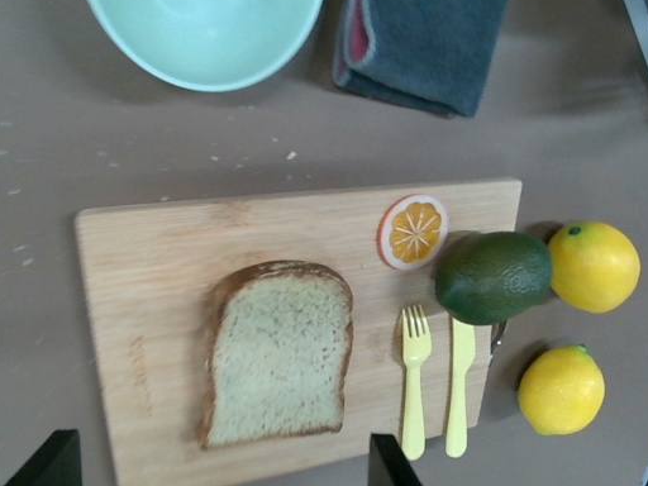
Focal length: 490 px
left or right of the gripper, the green bowl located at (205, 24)?
Left
left or right of the gripper, the orange slice?
Right
left or right of the gripper, the wooden cutting board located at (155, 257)?
Left
